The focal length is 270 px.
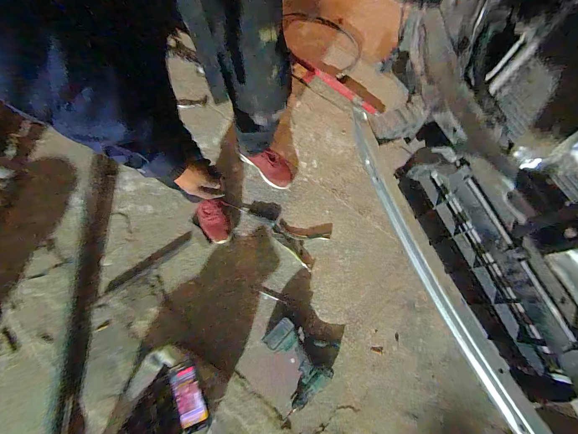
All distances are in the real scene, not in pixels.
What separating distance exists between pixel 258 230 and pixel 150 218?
41.4 centimetres

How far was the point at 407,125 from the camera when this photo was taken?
2.281 ft

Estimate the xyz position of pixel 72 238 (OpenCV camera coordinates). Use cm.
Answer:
(-77.6, 7.9, 96.5)

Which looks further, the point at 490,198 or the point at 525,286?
the point at 490,198

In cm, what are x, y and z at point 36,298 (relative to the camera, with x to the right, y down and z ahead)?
(-84.9, 27.2, 90.6)

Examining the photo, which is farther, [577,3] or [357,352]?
[357,352]

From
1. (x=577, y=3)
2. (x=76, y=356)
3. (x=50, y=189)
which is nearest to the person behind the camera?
(x=577, y=3)

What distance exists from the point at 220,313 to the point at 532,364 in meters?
0.814

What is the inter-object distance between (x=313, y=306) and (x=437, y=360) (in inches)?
17.20

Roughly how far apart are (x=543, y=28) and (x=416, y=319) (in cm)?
82.6

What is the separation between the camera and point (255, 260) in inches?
39.02

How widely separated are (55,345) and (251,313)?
0.634 meters

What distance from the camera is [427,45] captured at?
0.581m

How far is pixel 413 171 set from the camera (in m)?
0.640

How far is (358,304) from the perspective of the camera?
94.8 cm

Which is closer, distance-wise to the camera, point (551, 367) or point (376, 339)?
point (551, 367)

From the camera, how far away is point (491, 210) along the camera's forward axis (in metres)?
0.548

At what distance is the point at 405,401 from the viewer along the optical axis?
857mm

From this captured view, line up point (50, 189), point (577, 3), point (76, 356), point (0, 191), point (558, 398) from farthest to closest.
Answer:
point (50, 189)
point (0, 191)
point (76, 356)
point (558, 398)
point (577, 3)

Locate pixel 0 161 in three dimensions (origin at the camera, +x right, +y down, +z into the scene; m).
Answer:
(-1.029, -0.200, 0.962)

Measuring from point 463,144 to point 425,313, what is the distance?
64.2 centimetres

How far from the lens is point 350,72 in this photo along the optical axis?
4.407 ft

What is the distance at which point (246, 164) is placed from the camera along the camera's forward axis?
3.614 ft
